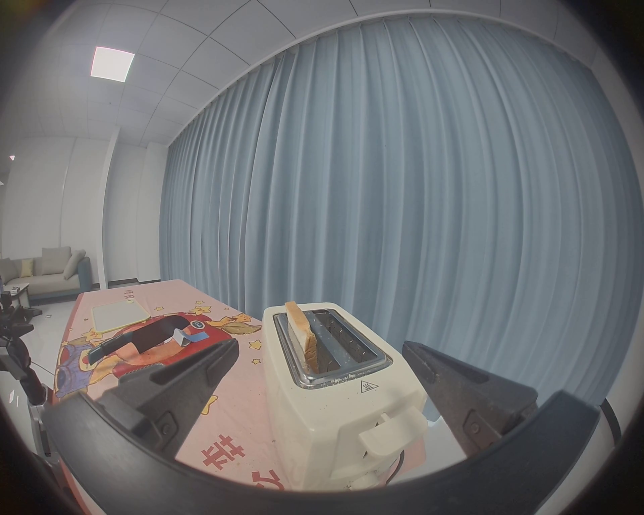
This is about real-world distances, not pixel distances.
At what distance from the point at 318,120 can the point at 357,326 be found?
1186 millimetres

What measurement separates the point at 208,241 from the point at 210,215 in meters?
0.27

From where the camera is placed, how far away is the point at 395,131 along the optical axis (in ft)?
2.37

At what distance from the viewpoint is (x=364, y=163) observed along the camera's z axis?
0.80 meters

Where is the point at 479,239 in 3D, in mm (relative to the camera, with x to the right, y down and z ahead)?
(683, -79, 594)

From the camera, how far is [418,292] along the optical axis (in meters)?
0.76

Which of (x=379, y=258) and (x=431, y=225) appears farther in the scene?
(x=379, y=258)

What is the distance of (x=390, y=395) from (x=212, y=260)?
1.87 m

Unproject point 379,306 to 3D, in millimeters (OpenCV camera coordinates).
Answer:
(291, 250, 838)

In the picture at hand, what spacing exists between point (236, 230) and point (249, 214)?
21.7 centimetres

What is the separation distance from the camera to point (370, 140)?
30.71 inches

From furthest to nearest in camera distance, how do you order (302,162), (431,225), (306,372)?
(302,162) > (431,225) > (306,372)

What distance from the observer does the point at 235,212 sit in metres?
1.30

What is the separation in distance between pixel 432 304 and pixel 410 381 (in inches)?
29.74

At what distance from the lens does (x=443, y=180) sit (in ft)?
2.13

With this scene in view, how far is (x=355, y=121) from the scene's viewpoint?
2.717 feet

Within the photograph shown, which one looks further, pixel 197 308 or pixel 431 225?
pixel 431 225

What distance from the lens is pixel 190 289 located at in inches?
28.42

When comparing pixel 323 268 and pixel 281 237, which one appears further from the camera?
pixel 281 237

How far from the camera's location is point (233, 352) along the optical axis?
0.279 feet

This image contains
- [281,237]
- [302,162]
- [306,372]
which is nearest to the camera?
[306,372]

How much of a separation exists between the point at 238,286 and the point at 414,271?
1.23m

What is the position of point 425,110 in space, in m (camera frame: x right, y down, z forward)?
(0.522, -0.738, 0.628)
